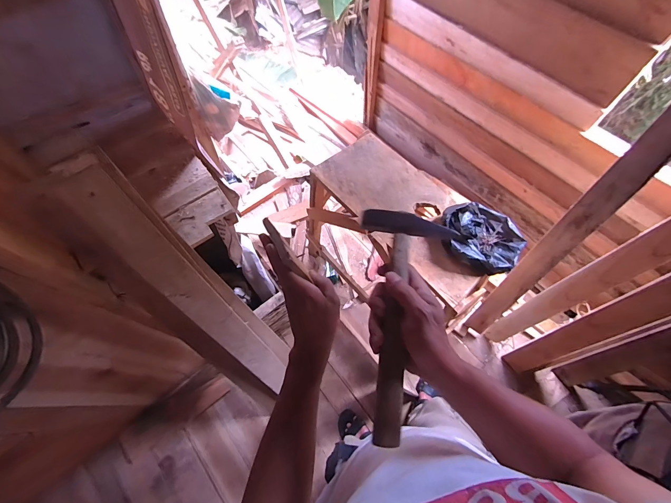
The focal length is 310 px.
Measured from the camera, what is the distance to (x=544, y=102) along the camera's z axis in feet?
3.646

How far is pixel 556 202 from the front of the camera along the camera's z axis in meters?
1.326

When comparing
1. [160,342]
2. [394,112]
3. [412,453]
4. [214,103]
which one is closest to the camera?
[412,453]

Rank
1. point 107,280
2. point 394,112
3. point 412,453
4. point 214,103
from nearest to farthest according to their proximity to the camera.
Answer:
point 412,453, point 107,280, point 214,103, point 394,112

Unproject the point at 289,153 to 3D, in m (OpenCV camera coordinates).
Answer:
(-0.419, -0.889, 2.812)

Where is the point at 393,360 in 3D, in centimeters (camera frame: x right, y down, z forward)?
(6.5, 12.2, 34.4)

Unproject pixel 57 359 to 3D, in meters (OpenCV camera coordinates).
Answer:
(-0.636, 0.246, 0.707)

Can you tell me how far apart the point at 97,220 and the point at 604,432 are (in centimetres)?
109.3

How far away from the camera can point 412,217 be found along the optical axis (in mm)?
379

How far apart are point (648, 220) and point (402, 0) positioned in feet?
4.088

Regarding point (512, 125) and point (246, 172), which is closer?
point (512, 125)

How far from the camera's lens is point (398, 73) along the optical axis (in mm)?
1533

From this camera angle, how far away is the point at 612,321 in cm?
99.6

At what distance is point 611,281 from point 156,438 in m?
1.813

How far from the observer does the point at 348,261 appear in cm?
162.8

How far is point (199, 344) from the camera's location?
2.977 ft

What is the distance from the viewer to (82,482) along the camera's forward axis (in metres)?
1.269

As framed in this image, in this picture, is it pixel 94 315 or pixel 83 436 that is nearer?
pixel 94 315

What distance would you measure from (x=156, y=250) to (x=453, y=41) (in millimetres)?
1320

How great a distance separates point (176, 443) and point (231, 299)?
862 millimetres

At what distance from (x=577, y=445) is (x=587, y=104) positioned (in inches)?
44.41

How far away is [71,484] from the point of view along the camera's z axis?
1.304 meters
